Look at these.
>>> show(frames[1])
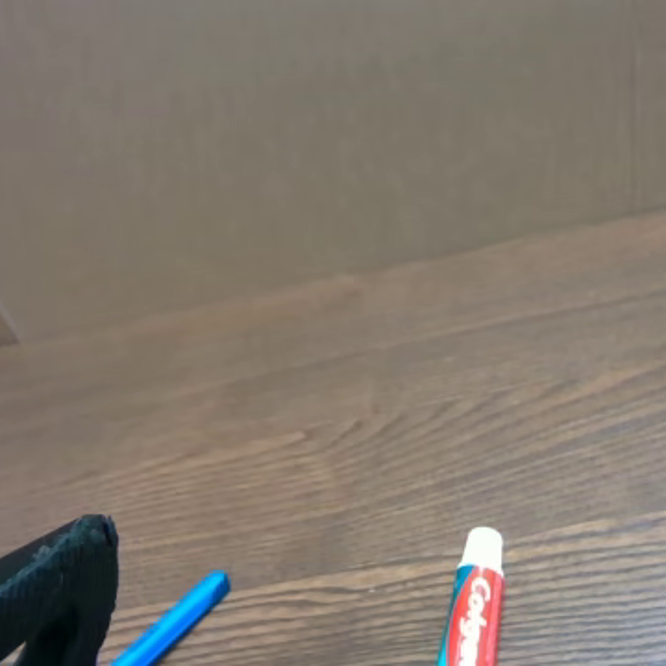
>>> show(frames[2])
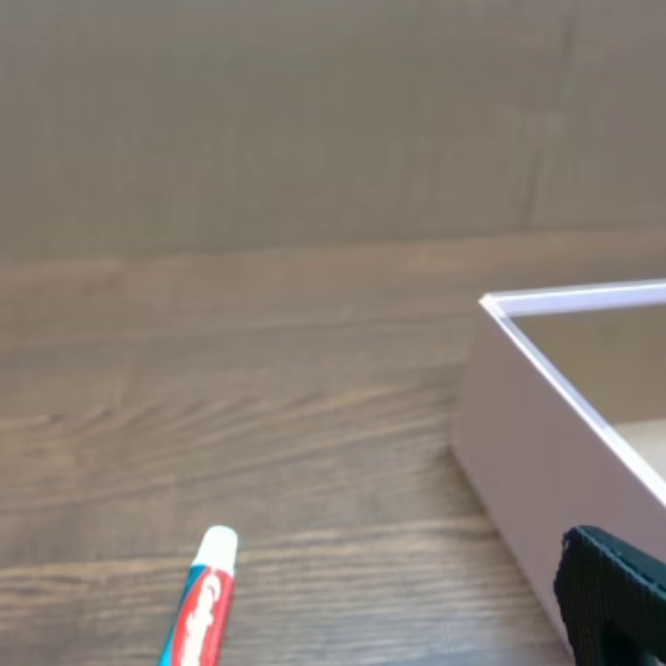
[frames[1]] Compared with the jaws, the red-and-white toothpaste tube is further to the right in the image.
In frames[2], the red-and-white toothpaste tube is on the left.
